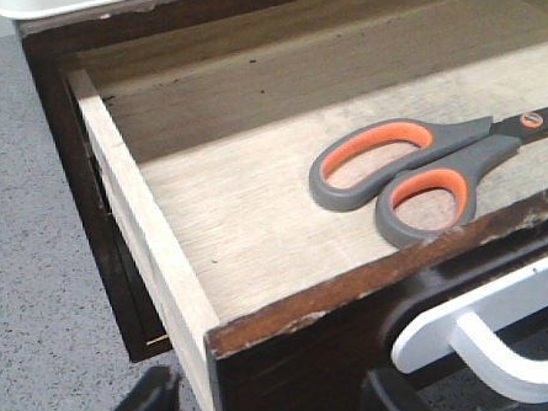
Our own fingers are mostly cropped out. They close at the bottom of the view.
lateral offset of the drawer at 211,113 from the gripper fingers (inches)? Left 1.2 in.
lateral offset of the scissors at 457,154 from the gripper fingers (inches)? Right 3.9 in.
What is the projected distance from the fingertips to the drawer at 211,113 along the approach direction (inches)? 9.6 in.
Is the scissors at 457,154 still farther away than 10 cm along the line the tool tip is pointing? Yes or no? Yes.
